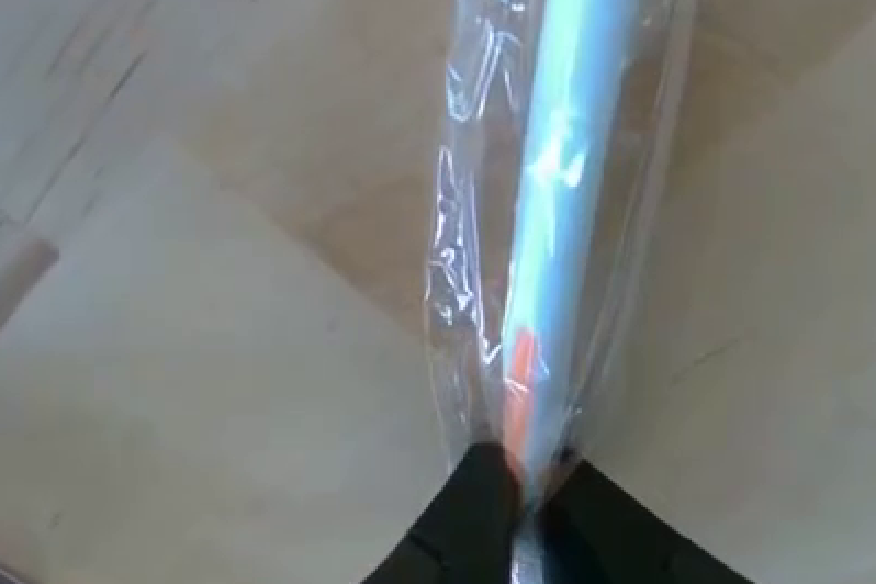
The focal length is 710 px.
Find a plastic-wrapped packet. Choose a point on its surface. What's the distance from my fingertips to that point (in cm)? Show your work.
Where the fingertips would meet: at (515, 483), depth ≈ 11.0 cm
Plastic-wrapped packet: at (565, 71), depth ≈ 8.0 cm
Forward = object depth - fingertip depth = 8.0 - 11.0 = -3.0 cm
Right of the fingertips ≈ 0.3 cm
Down from the fingertips ≈ -5.1 cm
Total distance = √(forward² + right² + down²) = √((-3.0)² + 0.3² + (-5.1)²) = 5.9 cm
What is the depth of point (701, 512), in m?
0.123
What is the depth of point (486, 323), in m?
0.098
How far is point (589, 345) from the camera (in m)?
0.101
